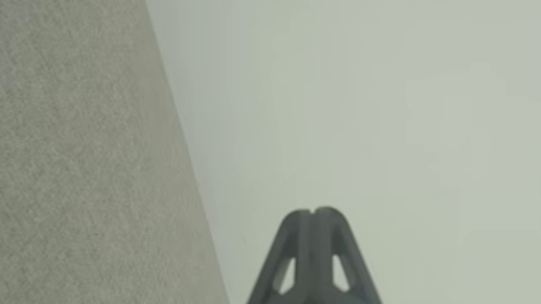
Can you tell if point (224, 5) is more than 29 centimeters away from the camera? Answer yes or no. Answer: yes
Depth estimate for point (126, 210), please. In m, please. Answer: approx. 0.308 meters
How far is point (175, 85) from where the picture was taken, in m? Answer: approx. 0.626 meters
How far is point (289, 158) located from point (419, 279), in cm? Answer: approx. 28.5 centimeters
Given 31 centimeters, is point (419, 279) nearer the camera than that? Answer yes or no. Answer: no
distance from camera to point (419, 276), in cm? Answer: approx. 74.6 centimeters
